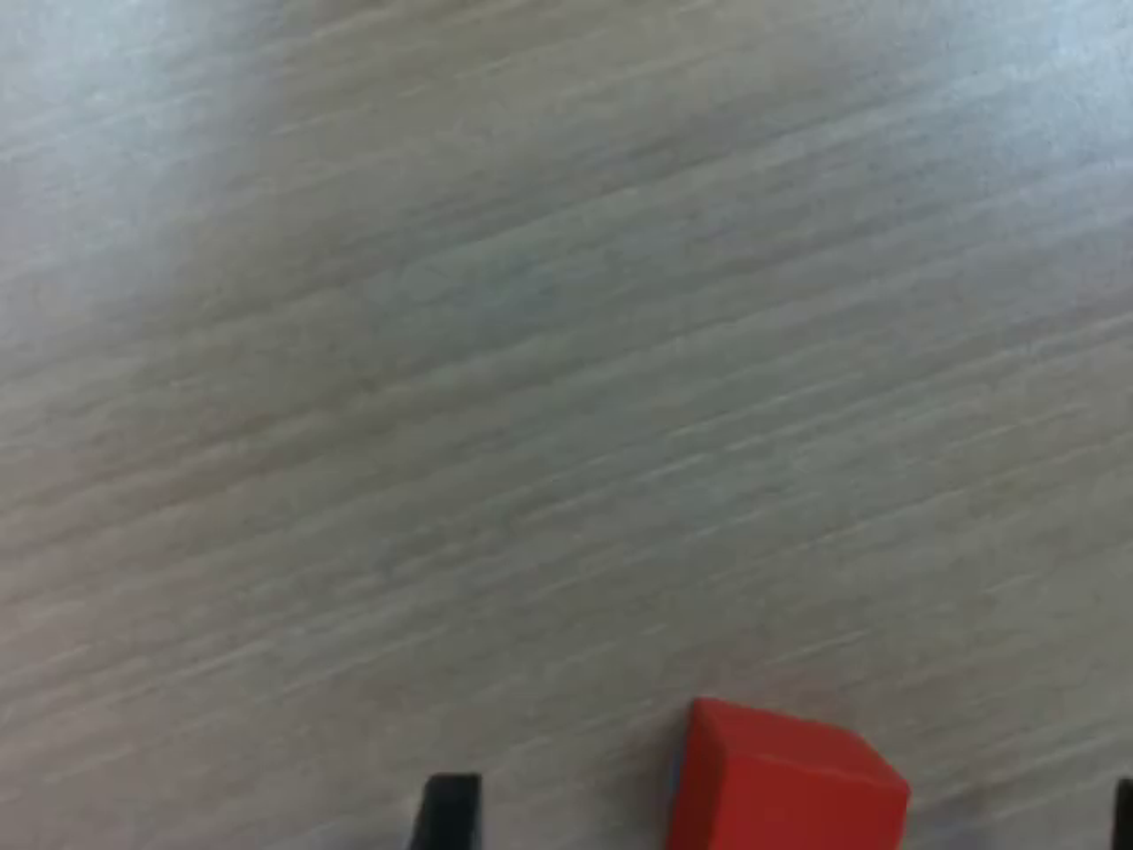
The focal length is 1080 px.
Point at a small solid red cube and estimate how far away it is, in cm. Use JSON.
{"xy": [769, 780], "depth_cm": 14.1}
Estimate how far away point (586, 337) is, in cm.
16.6
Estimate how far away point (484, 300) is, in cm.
16.5
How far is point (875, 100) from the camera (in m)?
0.167
